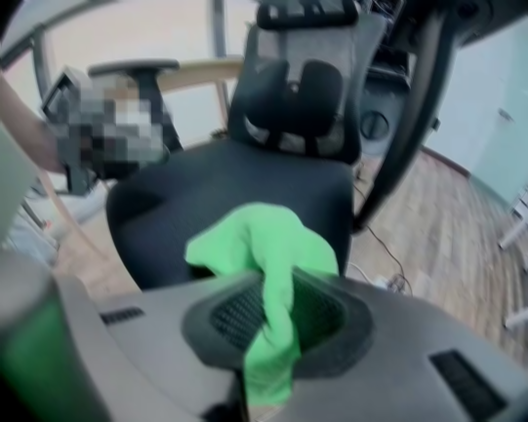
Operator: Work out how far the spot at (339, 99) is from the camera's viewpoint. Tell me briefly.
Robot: The spot at (339, 99) sits 299mm from the camera.
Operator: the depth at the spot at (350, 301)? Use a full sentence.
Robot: In camera coordinates, the spot at (350, 301) has a depth of 62mm.
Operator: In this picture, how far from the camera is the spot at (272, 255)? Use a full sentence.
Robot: Along the camera's viewing axis, the spot at (272, 255) is 106mm out.
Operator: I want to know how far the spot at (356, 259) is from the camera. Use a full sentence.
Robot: From the look of it, the spot at (356, 259) is 591mm from the camera.
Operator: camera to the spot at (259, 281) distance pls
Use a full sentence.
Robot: The spot at (259, 281) has a depth from the camera of 99mm.
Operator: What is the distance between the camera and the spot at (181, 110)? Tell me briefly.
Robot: The spot at (181, 110) appears at a camera distance of 1113mm.
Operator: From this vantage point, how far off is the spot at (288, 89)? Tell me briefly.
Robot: The spot at (288, 89) is at a depth of 359mm.
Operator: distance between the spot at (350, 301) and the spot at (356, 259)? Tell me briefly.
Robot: Straight-line distance, the spot at (350, 301) to the spot at (356, 259): 676mm.
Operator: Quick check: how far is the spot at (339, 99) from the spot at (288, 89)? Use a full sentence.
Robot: The real-world distance between the spot at (339, 99) and the spot at (288, 89) is approximately 160mm.
